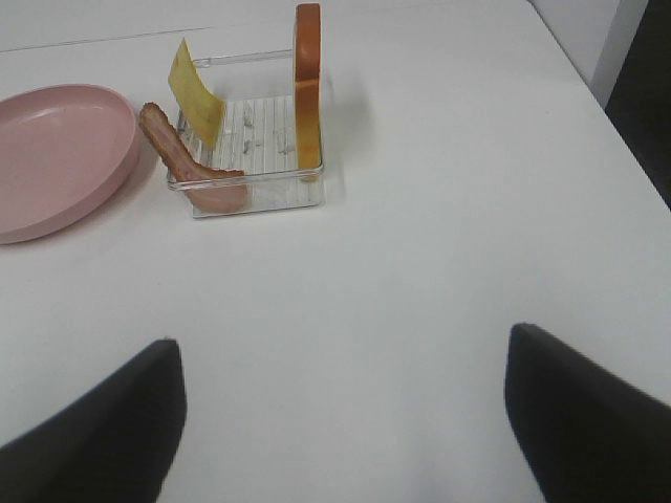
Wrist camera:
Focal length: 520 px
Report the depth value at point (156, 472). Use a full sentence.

From the lens, point (156, 472) is about 10.2 cm away.

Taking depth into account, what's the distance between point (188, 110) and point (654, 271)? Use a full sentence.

Measured point to point, point (188, 110) and point (654, 271) are 42.0 cm apart.

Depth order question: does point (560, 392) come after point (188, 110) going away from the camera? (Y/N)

N

